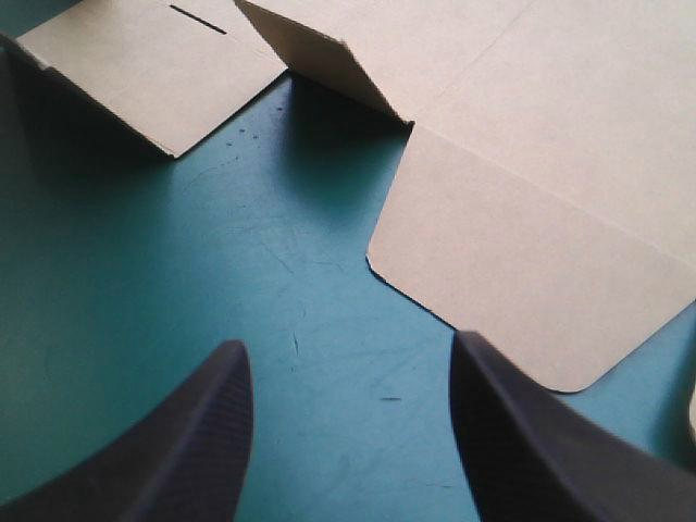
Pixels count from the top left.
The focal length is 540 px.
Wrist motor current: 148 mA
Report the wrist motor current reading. 148 mA
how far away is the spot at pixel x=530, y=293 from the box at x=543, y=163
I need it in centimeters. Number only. 9.0
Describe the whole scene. A sheet of brown cardboard with folded flaps, like an unfolded box, lies across the upper part of a scuffed blue-green surface. Some of its flaps are raised and cast soft shadows. Two dark, blurry gripper fingers reach in from the bottom edge.
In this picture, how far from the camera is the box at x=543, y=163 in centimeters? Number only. 32.1
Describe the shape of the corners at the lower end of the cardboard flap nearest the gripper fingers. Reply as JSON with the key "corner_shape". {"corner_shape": "rounded"}
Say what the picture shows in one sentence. The picture shows flattened brown cardboard with folded flaps on a worn teal surface, seen past two dark gripper fingers.
